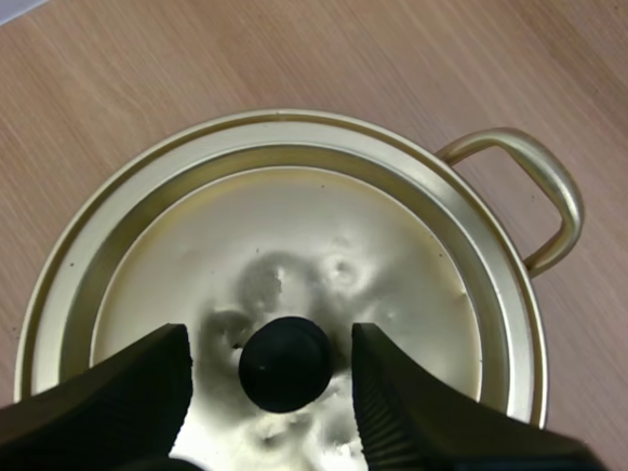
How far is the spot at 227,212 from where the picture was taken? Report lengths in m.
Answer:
About 0.150m from the camera.
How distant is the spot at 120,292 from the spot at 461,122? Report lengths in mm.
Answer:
Straight line: 191mm.
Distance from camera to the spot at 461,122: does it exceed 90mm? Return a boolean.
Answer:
true
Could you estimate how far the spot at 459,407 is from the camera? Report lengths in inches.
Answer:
Somewhere near 2.8in.
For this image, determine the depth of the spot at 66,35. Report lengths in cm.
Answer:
About 23.3cm.
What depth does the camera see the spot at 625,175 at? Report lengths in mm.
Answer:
About 230mm from the camera.
